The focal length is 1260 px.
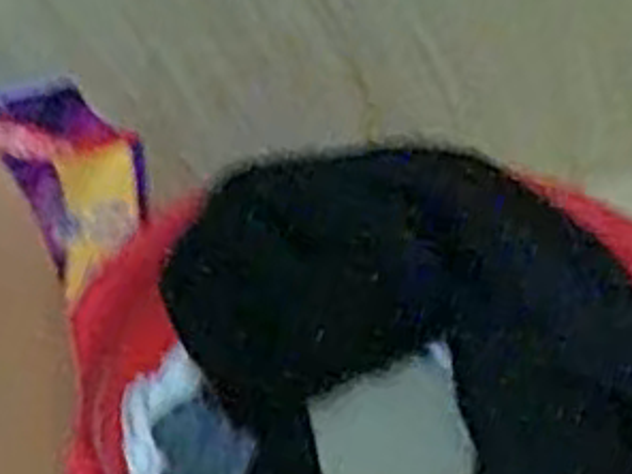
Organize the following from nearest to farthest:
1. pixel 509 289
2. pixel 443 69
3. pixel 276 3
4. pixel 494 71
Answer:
1. pixel 509 289
2. pixel 276 3
3. pixel 443 69
4. pixel 494 71

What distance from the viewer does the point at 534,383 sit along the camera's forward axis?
2.010 ft

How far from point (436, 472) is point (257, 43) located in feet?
1.14

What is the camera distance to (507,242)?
0.62 metres

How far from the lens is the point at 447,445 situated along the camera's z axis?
1.821ft

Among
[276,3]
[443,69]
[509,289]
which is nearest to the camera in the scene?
[509,289]

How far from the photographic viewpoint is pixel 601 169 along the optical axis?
1.02 meters

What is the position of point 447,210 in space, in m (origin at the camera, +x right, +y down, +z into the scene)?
(0.064, -0.013, 0.621)

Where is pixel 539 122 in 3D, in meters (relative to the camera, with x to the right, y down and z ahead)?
(0.186, -0.095, 1.067)

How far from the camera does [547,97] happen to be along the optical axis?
1042 millimetres

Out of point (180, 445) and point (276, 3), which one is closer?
point (180, 445)

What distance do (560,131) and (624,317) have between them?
1.567 ft

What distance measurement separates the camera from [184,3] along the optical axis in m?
0.75

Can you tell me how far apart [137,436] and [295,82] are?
303 mm

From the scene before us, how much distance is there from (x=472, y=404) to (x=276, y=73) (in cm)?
30.5

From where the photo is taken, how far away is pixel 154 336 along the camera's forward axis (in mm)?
630

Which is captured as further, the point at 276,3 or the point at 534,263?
the point at 276,3

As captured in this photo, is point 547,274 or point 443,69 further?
point 443,69

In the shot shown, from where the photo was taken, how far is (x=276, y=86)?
2.764 ft

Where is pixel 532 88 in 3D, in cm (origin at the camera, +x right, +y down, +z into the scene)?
(17.6, -12.1, 104.3)

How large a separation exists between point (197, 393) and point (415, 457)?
0.440ft

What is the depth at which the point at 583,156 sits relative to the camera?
1.07 m

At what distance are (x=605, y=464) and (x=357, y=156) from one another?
0.626ft
